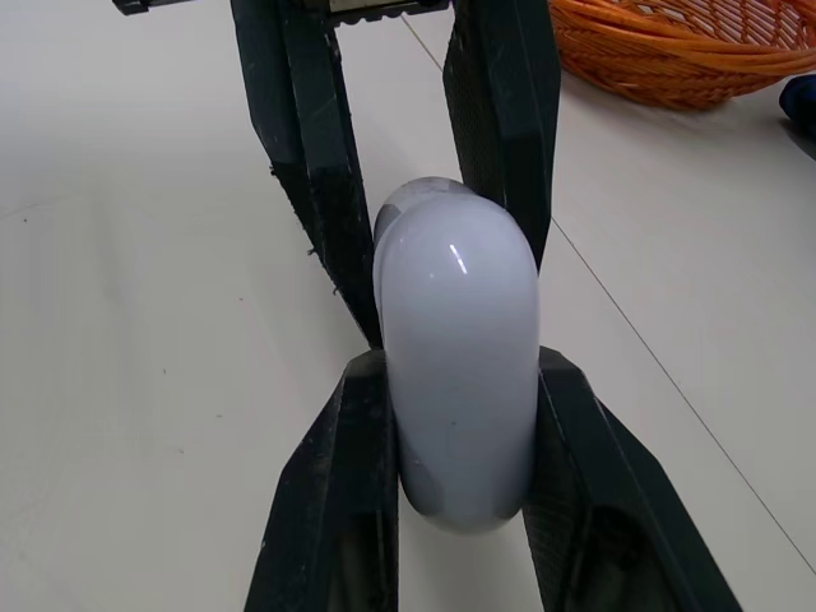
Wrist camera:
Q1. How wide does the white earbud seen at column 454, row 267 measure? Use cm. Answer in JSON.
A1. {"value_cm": 2.1}

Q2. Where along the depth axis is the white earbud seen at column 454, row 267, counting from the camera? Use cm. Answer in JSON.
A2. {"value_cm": 6.3}

